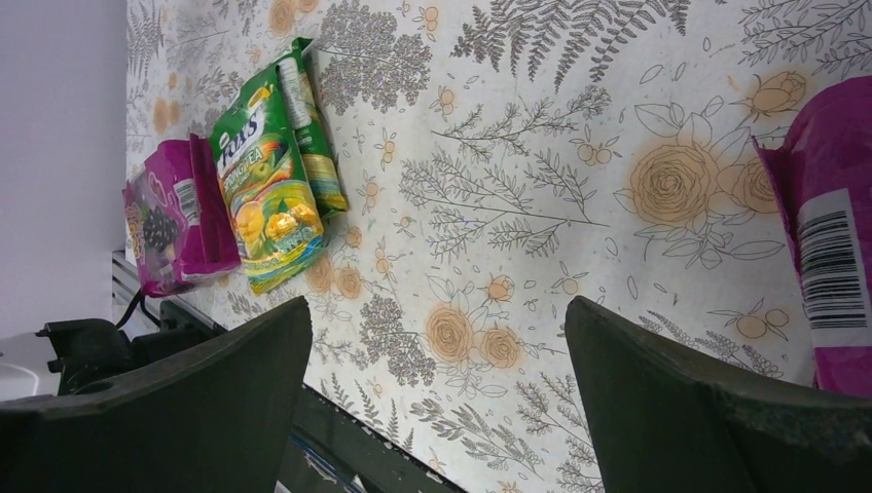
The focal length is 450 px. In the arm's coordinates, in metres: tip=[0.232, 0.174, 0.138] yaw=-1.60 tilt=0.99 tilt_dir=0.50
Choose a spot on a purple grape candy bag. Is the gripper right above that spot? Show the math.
Purple grape candy bag: pixel (819, 166)
Going straight down, the gripper lands at: (582, 269)
Error right in the image ≈ 0.100 m
Error up in the image ≈ 0.045 m
Image right, in the arm's axes = (cos(yaw), sin(yaw)) = (cos(-1.60), sin(-1.60)) = (-0.029, -1.000)
Image up, in the arm's axes = (-sin(yaw), cos(yaw)) = (1.000, -0.029)
Move = error right * image right + error up * image up = 0.100 * (-0.029, -1.000) + 0.045 * (1.000, -0.029) = (0.042, -0.101) m
Target = tip + move = (0.232, 0.174) + (0.042, -0.101) = (0.274, 0.073) m
Distance to move = sqrt(0.042^2 + (-0.101)^2) = 0.109 m
Lined up (within 0.02 m)? 0.109 >= 0.02, so no
